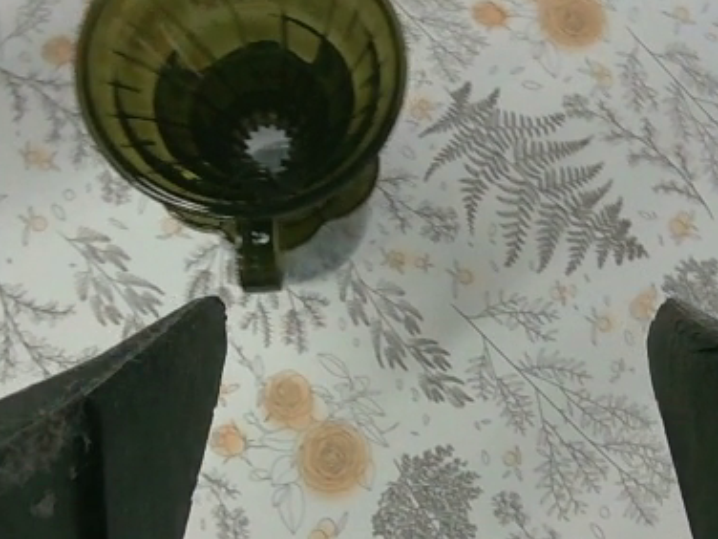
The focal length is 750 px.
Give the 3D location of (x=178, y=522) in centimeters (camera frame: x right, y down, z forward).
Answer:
(-3.0, 4.2, 13.1)

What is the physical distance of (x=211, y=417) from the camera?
14.9 centimetres

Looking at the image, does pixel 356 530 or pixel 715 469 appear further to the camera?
pixel 356 530

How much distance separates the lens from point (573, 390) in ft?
1.419

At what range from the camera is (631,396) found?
0.432 metres

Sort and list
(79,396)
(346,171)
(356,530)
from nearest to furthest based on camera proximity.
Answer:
(79,396) → (346,171) → (356,530)

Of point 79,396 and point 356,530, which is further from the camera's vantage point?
point 356,530

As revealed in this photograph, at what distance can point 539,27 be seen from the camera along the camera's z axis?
18.61 inches

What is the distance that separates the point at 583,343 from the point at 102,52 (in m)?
0.309

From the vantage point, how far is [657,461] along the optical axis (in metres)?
0.426

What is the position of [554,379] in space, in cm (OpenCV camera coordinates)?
(11.5, 6.5, 43.4)

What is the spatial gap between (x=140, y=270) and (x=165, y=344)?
0.332 meters

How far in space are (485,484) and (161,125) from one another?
268 mm

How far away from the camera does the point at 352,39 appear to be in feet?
0.883

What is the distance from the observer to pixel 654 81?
1.533 ft

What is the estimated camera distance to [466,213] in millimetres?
450

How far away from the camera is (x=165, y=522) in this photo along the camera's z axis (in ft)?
0.408

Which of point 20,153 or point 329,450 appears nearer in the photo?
point 329,450

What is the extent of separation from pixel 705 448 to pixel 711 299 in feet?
1.197

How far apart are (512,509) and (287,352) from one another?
6.09 inches

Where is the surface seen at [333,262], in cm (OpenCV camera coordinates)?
(-1.4, -0.4, 44.4)

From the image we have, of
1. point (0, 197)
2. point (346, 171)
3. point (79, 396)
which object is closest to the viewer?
point (79, 396)

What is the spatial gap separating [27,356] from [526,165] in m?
0.306
